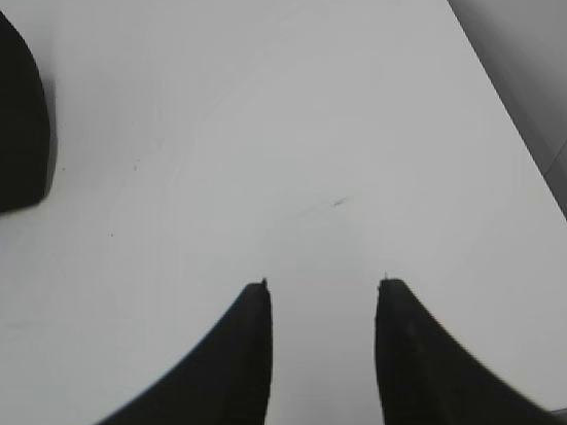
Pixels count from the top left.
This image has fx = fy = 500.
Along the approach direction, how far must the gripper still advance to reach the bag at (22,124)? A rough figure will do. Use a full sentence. Depth-wise, along the approach, the bag at (22,124) lies in front of the fingers by 27 cm.
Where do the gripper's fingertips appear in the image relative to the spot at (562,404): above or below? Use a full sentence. In the image, the gripper's fingertips are above the spot at (562,404).
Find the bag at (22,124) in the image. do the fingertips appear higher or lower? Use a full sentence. In the image, the fingertips appear lower than the bag at (22,124).
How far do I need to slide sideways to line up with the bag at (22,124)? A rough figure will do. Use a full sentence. The TCP must translate sideways to align with the bag at (22,124), by 21 cm left.
